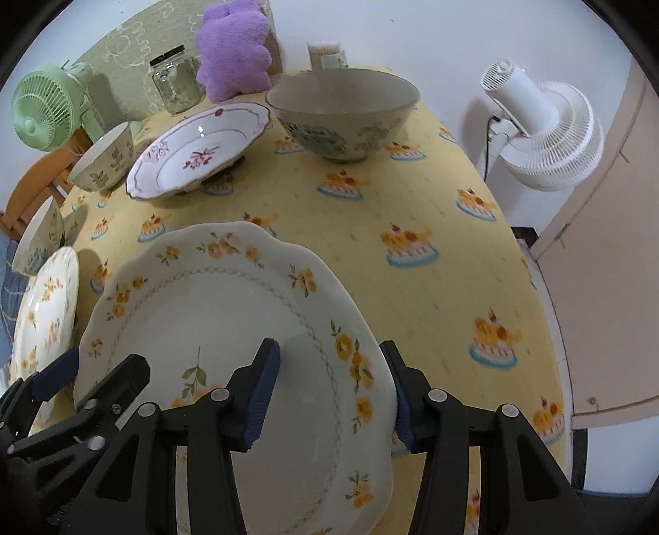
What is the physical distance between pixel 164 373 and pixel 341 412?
112 mm

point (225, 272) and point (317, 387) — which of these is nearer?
point (317, 387)

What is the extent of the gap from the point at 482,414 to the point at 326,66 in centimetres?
48.2

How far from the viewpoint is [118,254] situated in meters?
0.19

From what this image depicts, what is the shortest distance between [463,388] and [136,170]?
36.6 cm

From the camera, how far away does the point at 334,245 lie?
17.2 cm

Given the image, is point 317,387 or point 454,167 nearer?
point 317,387

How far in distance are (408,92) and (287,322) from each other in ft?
0.66

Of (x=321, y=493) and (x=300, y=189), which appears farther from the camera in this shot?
(x=300, y=189)

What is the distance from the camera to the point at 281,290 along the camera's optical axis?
127 mm

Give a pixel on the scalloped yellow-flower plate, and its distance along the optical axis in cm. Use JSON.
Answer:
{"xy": [231, 329], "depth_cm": 13.5}

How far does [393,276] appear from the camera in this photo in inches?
6.20

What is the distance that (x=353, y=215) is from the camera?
0.599 ft

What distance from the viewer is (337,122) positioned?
0.14m

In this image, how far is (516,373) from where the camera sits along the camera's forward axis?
12.0 cm

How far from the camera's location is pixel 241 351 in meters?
0.13

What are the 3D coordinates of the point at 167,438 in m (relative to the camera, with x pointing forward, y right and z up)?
(0.061, -0.055, -0.054)

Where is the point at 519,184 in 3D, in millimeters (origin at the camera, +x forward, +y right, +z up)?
(681, 705, 357)
